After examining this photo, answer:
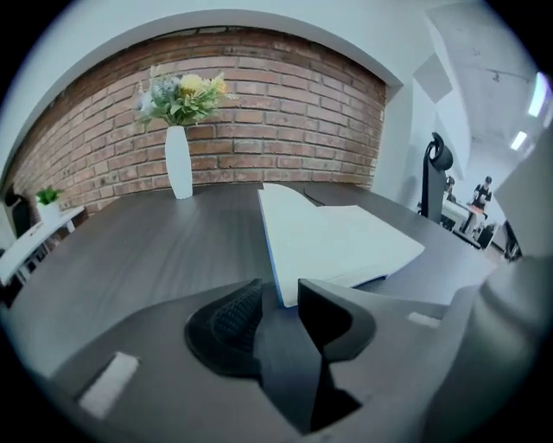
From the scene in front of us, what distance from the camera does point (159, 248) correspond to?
0.533 ft

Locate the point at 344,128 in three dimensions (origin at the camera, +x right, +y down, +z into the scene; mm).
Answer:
(324, -448, 528)

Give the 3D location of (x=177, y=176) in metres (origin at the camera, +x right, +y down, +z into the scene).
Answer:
(-0.289, -0.123, 0.308)

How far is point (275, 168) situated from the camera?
0.54 metres

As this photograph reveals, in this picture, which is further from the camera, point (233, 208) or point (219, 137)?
point (219, 137)

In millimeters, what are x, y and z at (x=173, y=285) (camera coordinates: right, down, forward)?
(-122, 77, 117)

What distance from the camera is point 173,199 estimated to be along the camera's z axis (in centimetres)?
33.8

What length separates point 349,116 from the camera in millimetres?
503

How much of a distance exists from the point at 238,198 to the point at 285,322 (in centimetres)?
32.3

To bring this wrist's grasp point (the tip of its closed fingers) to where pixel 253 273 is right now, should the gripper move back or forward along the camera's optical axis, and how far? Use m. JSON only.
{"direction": "forward", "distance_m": 0.037}

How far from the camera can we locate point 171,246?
17.1cm

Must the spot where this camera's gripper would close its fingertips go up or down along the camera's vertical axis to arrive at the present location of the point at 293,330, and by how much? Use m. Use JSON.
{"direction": "down", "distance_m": 0.045}

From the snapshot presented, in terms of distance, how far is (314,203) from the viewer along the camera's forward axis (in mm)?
352

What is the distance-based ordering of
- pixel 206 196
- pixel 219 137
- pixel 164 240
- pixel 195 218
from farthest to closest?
pixel 219 137 → pixel 206 196 → pixel 195 218 → pixel 164 240

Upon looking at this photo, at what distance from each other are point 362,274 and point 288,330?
0.10 m

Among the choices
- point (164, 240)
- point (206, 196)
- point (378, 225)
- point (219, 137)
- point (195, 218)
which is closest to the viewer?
point (164, 240)

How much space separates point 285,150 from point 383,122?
2.229ft

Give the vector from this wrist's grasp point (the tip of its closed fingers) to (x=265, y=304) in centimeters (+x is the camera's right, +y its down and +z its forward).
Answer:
(-2.1, 3.0, 0.3)

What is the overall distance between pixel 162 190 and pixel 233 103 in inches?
17.20

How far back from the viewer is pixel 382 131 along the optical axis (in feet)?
1.91

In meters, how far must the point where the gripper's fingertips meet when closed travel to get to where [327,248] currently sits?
0.08

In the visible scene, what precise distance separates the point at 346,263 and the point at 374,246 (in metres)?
0.07

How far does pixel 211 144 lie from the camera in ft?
1.39

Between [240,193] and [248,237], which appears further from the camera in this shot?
[240,193]

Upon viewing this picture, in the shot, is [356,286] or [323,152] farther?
[323,152]

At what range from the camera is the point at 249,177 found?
52.5 centimetres

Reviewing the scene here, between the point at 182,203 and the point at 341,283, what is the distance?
40.0 cm
